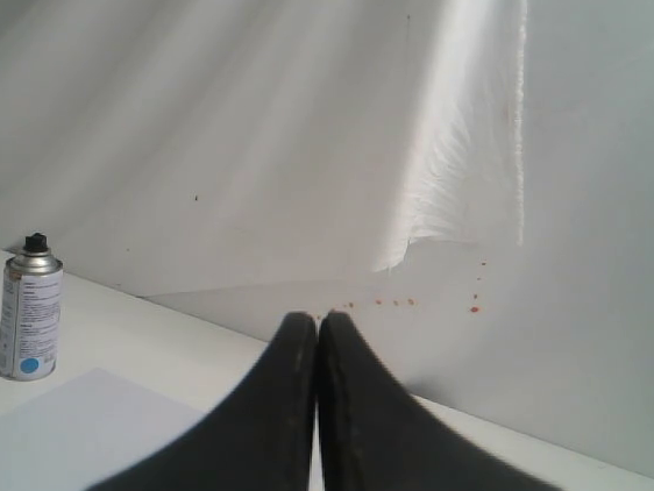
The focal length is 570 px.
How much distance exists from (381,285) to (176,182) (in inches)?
13.22

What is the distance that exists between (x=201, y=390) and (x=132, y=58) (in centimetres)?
48.1

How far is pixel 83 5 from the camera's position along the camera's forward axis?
83.1cm

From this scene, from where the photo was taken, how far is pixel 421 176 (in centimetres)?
69.0

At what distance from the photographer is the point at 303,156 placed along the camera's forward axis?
2.478 feet

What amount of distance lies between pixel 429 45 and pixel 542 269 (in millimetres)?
294

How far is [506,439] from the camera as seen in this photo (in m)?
0.730

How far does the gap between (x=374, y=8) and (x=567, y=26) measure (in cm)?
21.4

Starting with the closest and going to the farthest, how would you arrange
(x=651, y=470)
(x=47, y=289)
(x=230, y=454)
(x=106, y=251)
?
(x=230, y=454) → (x=47, y=289) → (x=651, y=470) → (x=106, y=251)

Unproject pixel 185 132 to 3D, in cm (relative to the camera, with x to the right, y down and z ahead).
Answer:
(-20.3, -16.3, 81.2)

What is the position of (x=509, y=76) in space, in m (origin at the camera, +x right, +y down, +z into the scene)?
(0.206, -0.192, 0.654)

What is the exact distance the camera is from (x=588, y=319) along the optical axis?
27.14 inches

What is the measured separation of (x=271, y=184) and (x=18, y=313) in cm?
34.4

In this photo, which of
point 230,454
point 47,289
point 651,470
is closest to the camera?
point 230,454

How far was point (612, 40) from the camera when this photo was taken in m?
0.611

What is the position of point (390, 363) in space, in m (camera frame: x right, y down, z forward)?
(0.086, 0.161, 0.793)

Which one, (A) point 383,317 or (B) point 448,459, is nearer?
(B) point 448,459

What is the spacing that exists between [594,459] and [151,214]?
68.1cm

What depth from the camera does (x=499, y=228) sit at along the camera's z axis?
0.699m

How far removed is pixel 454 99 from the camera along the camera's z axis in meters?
0.672

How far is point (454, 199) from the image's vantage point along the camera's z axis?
2.316 feet

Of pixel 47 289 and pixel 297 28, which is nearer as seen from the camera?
pixel 47 289

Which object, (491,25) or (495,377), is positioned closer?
(491,25)
